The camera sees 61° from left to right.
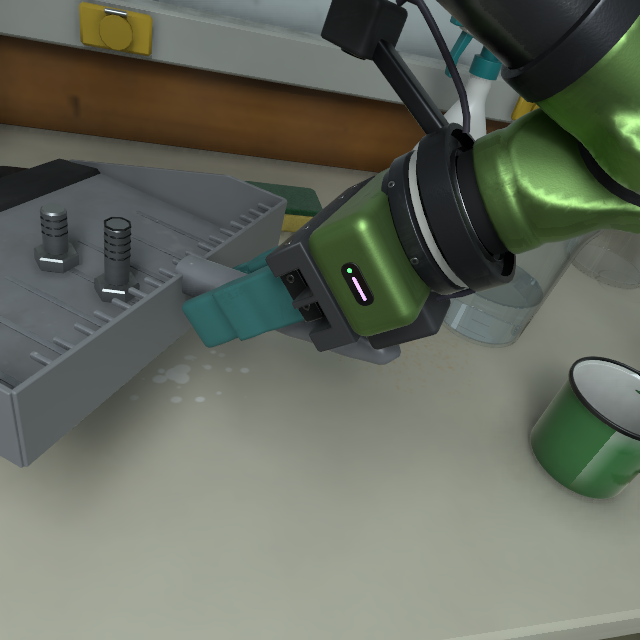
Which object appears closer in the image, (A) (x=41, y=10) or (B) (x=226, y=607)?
(B) (x=226, y=607)

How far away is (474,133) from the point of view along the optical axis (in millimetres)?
639

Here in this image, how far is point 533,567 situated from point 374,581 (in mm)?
118

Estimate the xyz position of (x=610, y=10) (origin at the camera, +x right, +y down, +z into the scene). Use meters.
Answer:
(0.080, -0.085, 0.148)

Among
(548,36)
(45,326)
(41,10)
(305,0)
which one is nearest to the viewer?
(548,36)

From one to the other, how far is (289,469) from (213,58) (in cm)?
54.1

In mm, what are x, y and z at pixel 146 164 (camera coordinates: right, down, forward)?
(-231, -207, 718)

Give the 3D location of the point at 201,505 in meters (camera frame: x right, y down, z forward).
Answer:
(-0.078, 0.122, 0.354)

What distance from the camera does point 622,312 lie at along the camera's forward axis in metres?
0.69

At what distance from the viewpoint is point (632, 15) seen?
15.0 centimetres

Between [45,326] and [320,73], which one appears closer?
[45,326]

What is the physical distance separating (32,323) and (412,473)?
0.925 feet

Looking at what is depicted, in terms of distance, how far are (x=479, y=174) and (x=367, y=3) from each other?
3.12 inches

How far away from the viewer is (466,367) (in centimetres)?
53.0

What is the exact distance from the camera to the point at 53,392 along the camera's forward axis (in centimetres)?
23.4

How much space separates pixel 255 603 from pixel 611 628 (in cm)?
24.7

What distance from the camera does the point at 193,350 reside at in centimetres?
46.4

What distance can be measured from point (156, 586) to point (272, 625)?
7.0 centimetres

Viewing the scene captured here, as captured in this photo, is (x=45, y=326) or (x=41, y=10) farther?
(x=41, y=10)

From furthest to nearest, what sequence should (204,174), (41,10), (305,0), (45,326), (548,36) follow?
(305,0), (41,10), (204,174), (45,326), (548,36)

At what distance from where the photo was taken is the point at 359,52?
214 millimetres

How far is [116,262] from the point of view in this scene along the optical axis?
32.0cm

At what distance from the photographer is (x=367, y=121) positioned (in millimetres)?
817
